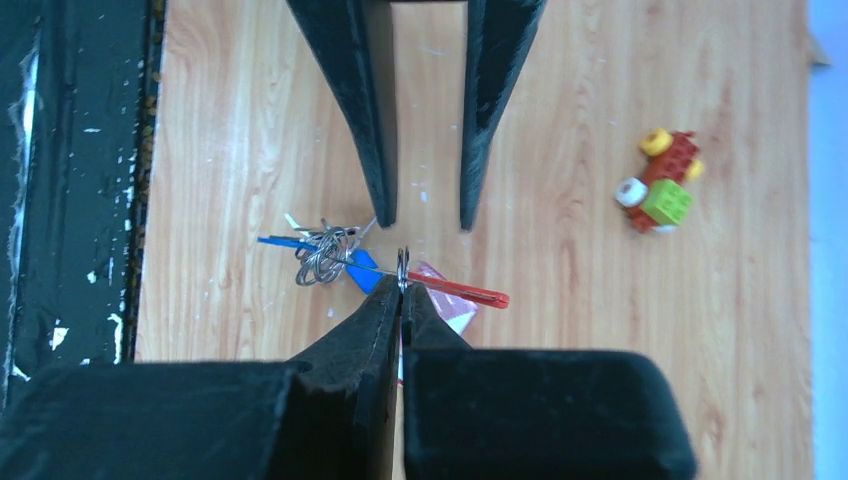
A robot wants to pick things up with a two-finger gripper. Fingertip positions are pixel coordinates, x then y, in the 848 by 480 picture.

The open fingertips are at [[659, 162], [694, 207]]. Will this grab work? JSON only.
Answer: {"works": false, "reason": "finger_hits_object"}

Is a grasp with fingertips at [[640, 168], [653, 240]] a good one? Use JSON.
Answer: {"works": true}

